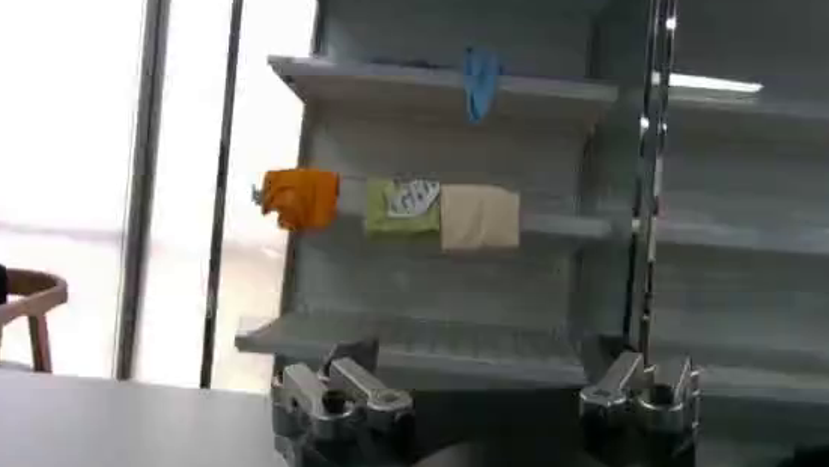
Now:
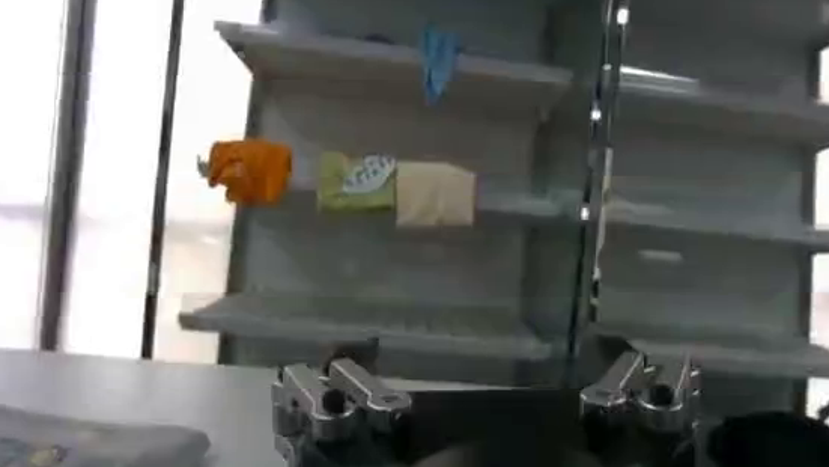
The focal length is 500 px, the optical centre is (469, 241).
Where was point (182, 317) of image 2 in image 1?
[238, 339]
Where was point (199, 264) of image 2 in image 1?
[255, 287]
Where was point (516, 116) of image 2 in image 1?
[563, 134]
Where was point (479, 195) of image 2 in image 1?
[524, 216]
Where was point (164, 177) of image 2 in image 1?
[222, 203]
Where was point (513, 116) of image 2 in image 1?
[560, 134]
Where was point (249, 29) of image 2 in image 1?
[299, 61]
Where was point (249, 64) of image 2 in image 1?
[299, 93]
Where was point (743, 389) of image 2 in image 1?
[817, 419]
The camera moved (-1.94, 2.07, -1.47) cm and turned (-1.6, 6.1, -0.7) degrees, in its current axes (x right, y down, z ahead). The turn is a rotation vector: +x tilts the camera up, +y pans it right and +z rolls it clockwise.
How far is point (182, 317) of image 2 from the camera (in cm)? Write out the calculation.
Match in image 1: (238, 339)
Lens distortion: small
Without the rotation = (238, 339) rotated by (1.6, -6.1, 0.7) degrees = (170, 326)
Parallax in x = 170 - 182 = -12 px
Pixels from centre = 170 - 469 = -299 px
Depth = (focal length * move right - pixels from centre * move ahead) / parallax = (500 * (-1.94) - (-299) * (-1.47)) / (-12) = (-970 - 439.53) / (-12) = -1409.53 / (-12) = 117.5 cm
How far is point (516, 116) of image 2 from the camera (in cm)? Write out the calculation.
Match in image 1: (563, 134)
Lens distortion: small
Without the rotation = (563, 134) rotated by (1.6, -6.1, 0.7) degrees = (511, 122)
Parallax in y = 122 - 116 = 6 px, too small to triangulate
Depth: about 160.7 cm
